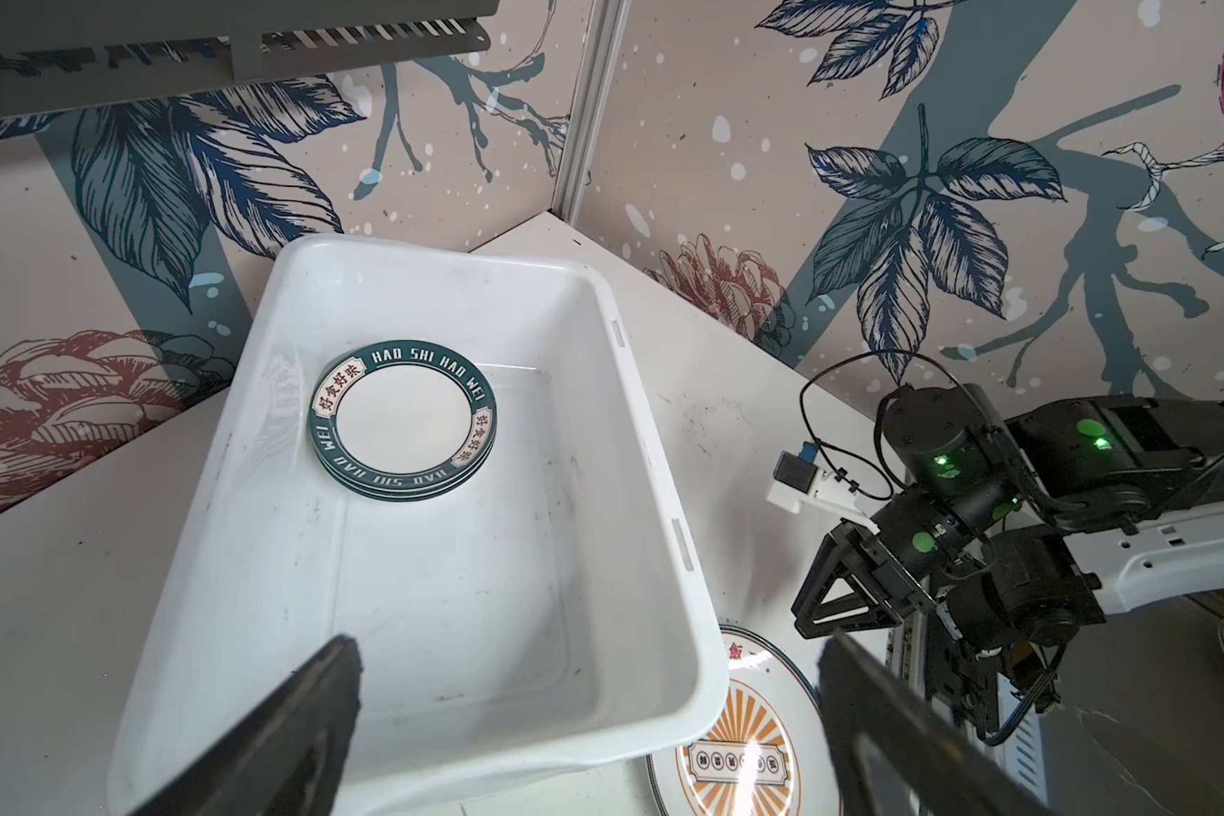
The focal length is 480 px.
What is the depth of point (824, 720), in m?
0.092
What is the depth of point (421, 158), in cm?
58.8
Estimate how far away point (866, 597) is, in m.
0.395
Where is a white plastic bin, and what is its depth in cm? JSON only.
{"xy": [517, 597], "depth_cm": 43.6}
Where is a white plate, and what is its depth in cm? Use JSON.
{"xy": [757, 767], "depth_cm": 40.4}
